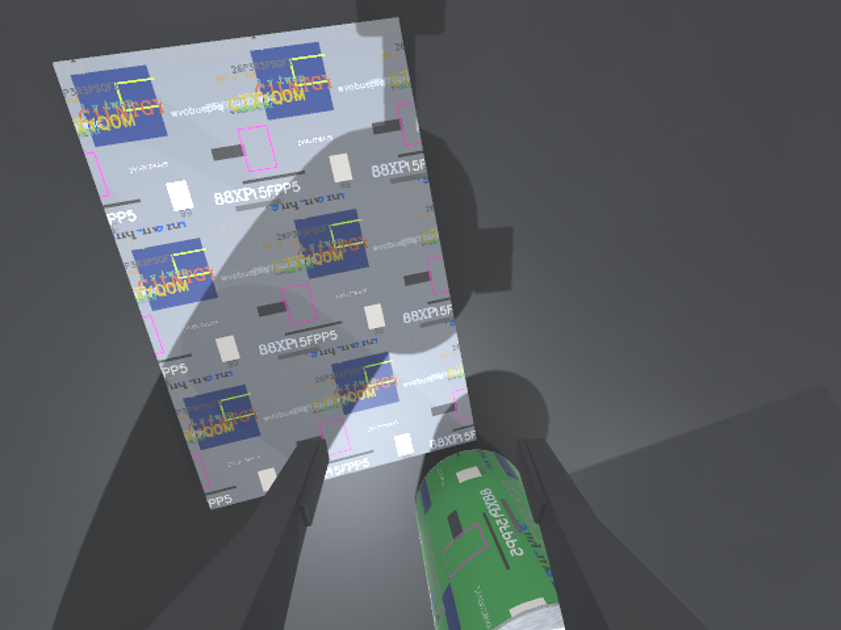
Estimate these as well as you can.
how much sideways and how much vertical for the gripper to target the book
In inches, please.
About 2.9 in left and 1.7 in up.

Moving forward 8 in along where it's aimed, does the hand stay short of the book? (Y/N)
N

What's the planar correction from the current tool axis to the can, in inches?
Shift it 1.1 in right and 2.5 in down.

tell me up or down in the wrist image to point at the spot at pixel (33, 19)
Needs to go up.

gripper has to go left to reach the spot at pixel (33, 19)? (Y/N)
Y

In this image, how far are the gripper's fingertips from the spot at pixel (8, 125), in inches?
It measures 9.7 in.

